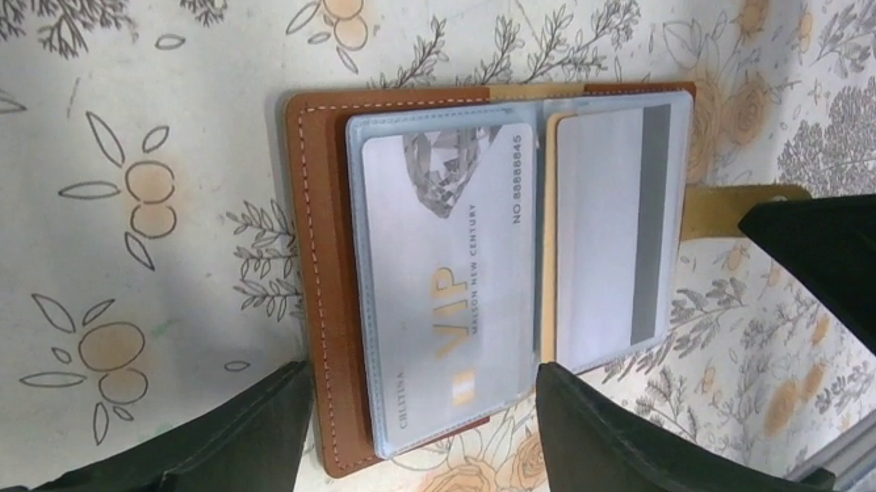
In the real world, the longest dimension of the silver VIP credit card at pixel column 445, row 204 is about 8.8 centimetres.
